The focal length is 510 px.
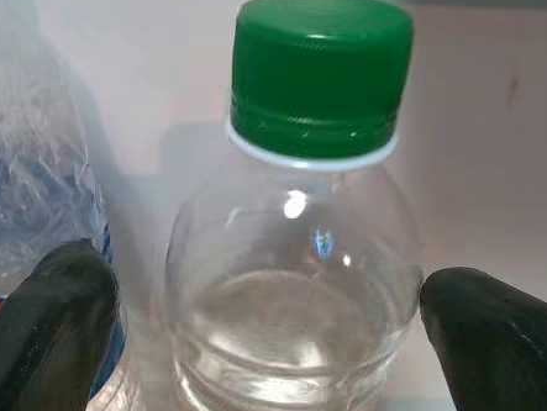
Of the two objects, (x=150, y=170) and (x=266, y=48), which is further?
(x=150, y=170)

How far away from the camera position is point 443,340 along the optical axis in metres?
0.092

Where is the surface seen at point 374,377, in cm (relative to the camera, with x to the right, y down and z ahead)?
(2.1, 3.5, 10.3)

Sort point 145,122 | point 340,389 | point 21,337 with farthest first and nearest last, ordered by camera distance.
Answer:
1. point 145,122
2. point 340,389
3. point 21,337

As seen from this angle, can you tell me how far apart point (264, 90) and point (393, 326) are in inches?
2.21

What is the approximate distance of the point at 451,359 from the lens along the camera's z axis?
8.9 cm

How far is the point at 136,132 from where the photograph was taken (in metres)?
0.149

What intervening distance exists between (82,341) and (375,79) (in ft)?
0.190

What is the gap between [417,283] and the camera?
0.359ft

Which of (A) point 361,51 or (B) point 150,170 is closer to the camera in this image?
(A) point 361,51

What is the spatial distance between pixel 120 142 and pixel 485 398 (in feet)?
0.386

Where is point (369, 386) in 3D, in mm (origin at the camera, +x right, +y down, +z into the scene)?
(20, 37, 103)

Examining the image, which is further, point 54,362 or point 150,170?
point 150,170

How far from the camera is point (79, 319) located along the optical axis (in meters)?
0.075

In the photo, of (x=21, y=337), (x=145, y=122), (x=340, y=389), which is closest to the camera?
(x=21, y=337)

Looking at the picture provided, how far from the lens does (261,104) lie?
0.074 meters

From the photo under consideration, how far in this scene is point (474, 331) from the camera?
0.082 metres

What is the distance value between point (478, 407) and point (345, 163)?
0.044m

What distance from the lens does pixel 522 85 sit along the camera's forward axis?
134 millimetres

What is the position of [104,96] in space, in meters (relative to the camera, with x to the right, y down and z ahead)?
(-0.049, -0.031, 0.142)

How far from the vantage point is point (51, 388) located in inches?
2.57

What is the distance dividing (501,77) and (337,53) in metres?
0.085
